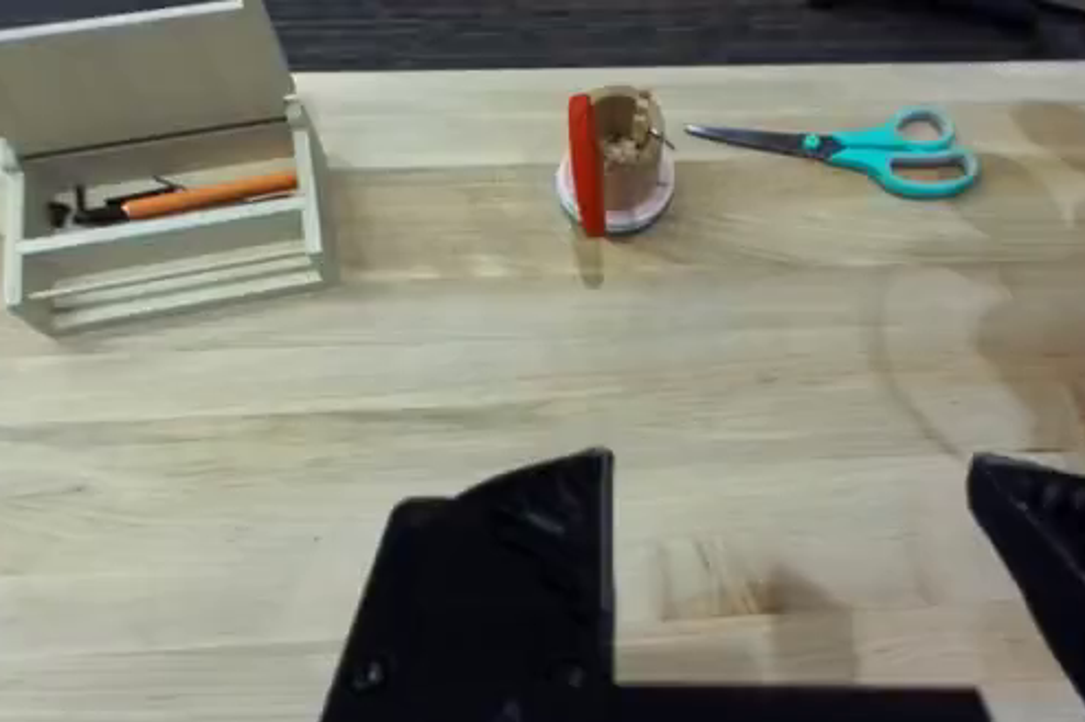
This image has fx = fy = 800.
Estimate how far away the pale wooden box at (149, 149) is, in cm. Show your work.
Physical size ≈ 19.0 cm
Edge pixels: (5, 175), (310, 121)
Size in pixels = √((310 − 5)² + (175 − 121)²) = 310 px
Depth = focal length × physical size ÷ size in pixels = 800 × 19.0 ÷ 310 = 49.0 cm
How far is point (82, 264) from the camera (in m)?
0.51
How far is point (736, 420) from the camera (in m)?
0.51
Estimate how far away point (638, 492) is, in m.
0.48
